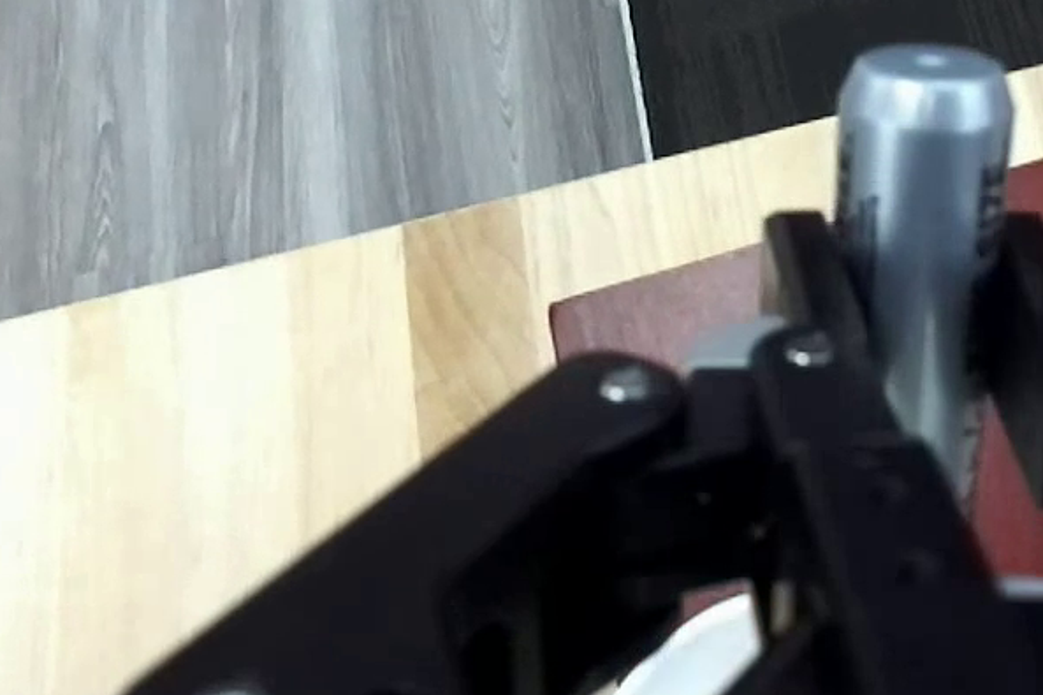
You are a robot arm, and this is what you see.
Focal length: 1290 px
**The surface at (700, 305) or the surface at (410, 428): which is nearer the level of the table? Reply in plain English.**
Of the surface at (700, 305) and the surface at (410, 428), the surface at (410, 428) is lower.

